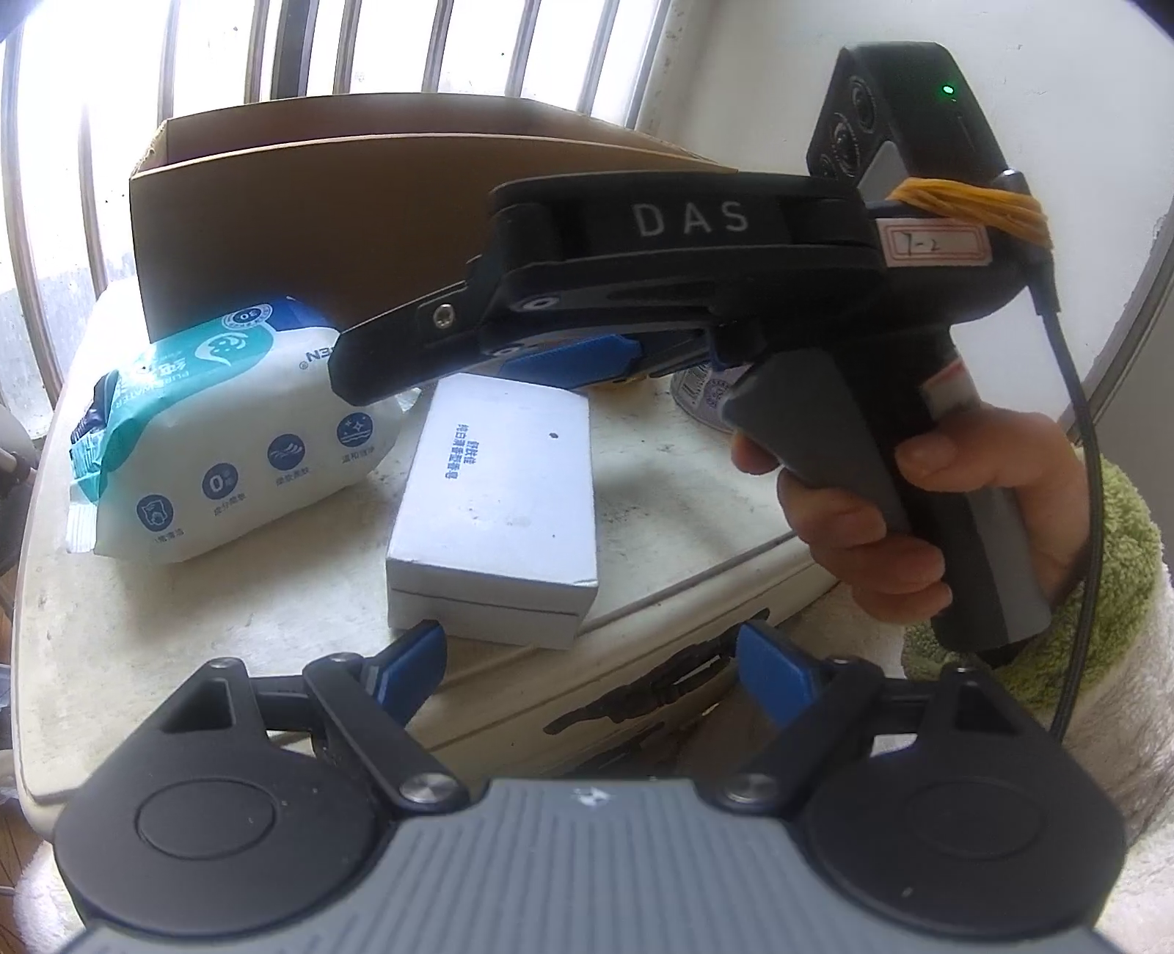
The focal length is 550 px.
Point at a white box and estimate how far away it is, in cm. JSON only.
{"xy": [491, 551], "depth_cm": 15.8}
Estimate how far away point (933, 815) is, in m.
0.049
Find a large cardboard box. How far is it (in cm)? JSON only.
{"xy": [352, 207], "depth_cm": 21.9}
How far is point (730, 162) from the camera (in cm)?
80.5
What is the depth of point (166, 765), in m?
0.051
